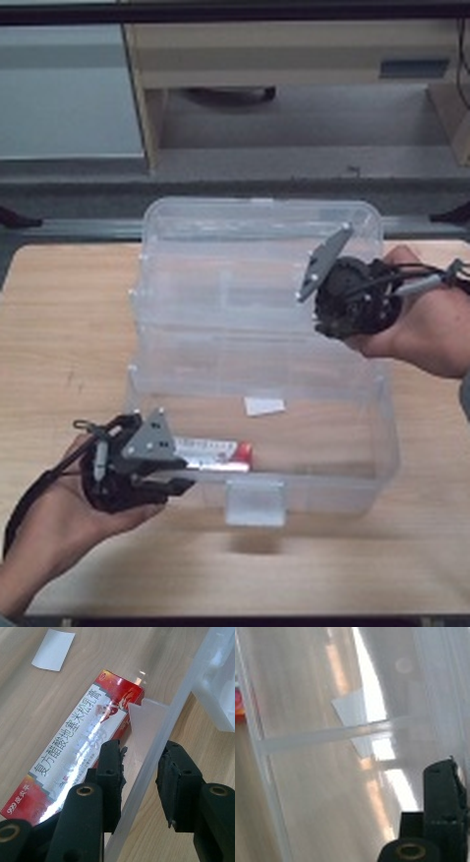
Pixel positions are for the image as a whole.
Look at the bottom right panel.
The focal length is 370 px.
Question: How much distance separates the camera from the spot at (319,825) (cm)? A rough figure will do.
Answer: ~28 cm

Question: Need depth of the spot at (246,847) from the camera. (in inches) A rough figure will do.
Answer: ~11 in

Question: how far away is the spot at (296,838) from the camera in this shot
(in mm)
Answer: ~277 mm

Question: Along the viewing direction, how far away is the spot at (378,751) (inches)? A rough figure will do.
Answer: ~11 in

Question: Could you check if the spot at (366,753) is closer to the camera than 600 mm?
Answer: Yes

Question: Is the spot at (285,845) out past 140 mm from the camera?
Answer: Yes

